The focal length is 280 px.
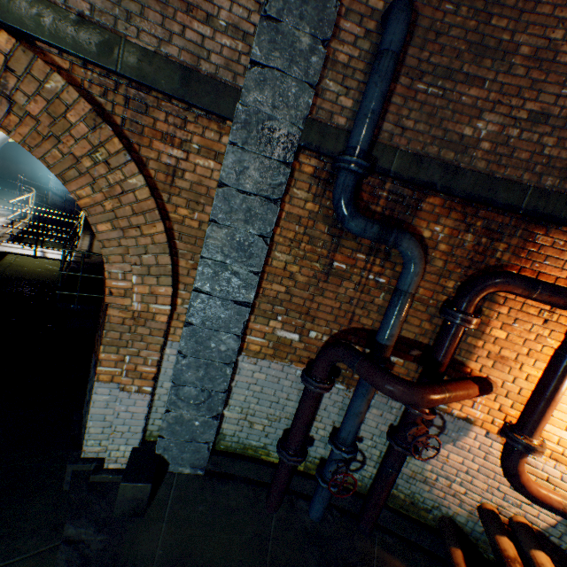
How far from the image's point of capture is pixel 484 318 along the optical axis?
128 inches

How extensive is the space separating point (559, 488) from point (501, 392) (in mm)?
1175

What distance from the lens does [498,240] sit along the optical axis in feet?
10.2

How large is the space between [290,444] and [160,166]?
3.44m

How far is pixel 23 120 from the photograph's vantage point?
2.43 meters

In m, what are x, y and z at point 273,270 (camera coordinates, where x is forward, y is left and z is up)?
(3.35, 0.12, 0.15)

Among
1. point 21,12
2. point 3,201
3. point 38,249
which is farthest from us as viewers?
point 3,201

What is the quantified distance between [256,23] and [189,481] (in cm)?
518

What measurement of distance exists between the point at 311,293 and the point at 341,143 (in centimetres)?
168

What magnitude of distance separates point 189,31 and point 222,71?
406mm

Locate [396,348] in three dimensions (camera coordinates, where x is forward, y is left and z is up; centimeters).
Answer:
(350, -139, -80)

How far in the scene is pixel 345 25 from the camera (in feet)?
9.29

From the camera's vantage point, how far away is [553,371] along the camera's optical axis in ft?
9.14

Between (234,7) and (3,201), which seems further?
(3,201)

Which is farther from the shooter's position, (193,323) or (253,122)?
(193,323)

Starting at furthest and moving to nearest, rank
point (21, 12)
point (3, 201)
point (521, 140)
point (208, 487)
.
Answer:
point (3, 201) > point (208, 487) > point (521, 140) > point (21, 12)

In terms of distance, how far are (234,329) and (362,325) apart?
1.56m

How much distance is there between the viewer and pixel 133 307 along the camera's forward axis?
3.05 meters

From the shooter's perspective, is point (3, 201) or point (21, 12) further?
point (3, 201)

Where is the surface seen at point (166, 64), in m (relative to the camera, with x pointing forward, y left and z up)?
(2.55, 1.06, 1.97)

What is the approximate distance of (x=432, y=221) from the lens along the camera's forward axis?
10.5ft

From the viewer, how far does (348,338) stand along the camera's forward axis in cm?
354

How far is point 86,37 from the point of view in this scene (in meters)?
2.33
